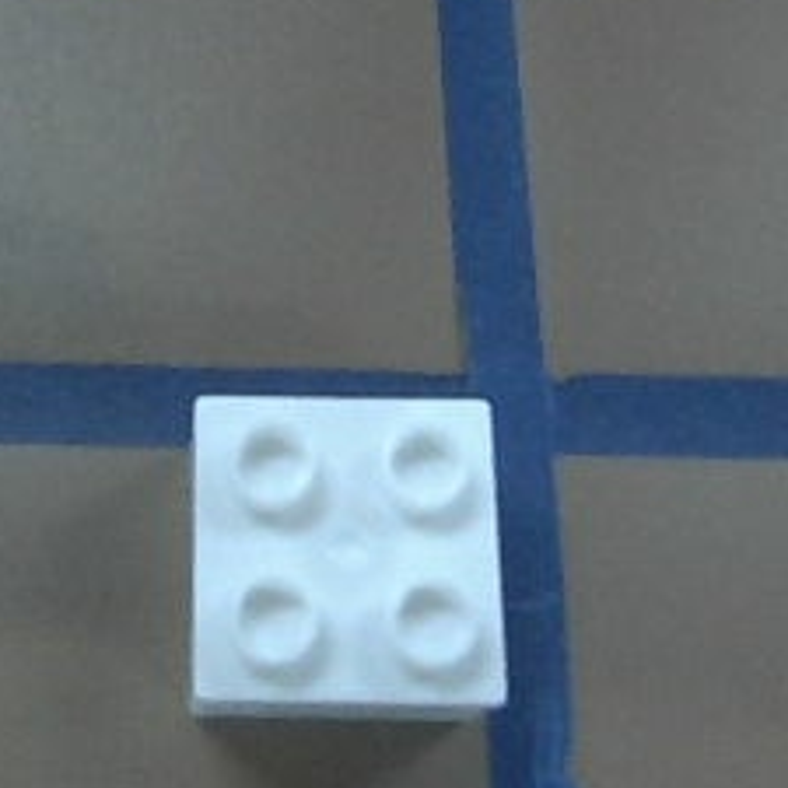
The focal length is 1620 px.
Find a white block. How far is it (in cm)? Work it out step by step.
Location: (341, 544)
Opposite edges: (350, 401), (350, 716)
Apparent size = 716 − 401 = 315 px
Actual size ≈ 3.2 cm
Distance = focal length × actual size / apparent size = 1620 × 3.2 / 315 = 16.5 cm
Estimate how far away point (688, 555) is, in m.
0.189
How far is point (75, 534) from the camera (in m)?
0.189
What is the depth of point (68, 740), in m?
0.181
